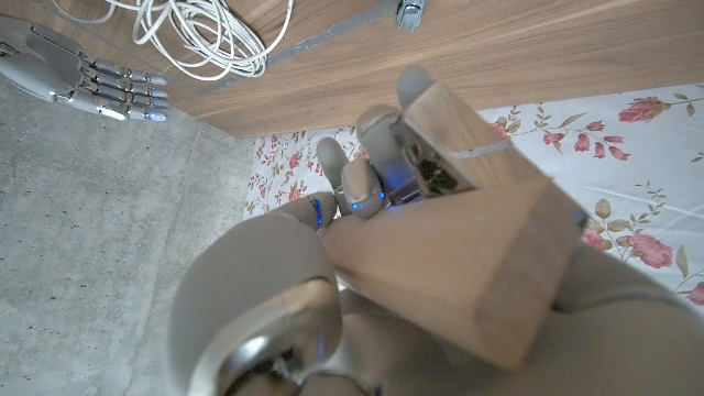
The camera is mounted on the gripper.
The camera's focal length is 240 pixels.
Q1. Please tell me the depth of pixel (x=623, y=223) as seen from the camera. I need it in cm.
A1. 34.2

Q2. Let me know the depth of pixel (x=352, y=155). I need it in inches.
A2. 26.9

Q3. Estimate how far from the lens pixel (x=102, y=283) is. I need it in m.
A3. 0.735

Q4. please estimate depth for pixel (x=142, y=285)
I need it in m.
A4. 0.811

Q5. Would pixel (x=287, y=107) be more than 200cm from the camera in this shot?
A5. no

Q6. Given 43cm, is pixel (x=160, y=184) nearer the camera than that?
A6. no

